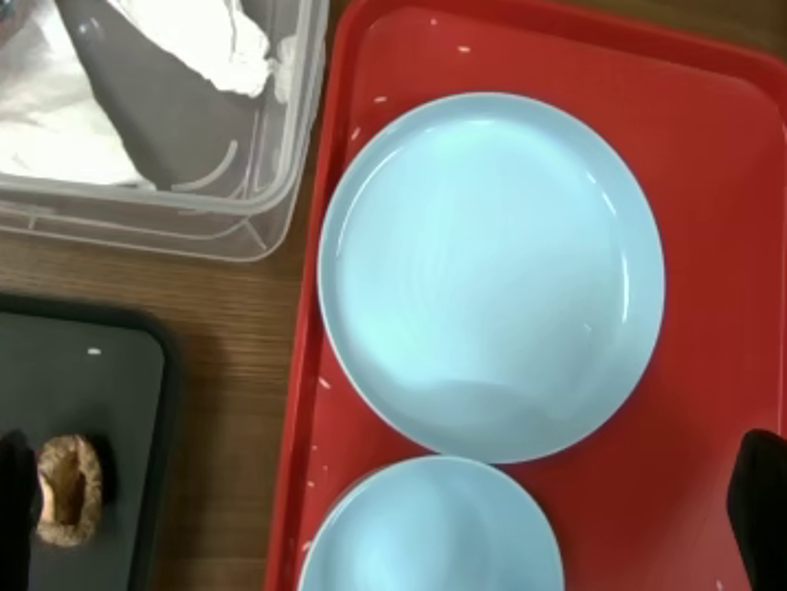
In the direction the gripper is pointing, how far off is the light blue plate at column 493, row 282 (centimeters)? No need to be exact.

25

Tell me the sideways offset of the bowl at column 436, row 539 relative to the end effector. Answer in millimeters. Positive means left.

-22

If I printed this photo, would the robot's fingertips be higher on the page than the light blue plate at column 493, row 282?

no

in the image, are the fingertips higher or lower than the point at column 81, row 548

higher

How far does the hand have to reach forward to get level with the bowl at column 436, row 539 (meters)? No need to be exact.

0.17

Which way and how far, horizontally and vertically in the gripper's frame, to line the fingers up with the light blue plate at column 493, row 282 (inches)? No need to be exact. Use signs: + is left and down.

-2, 5

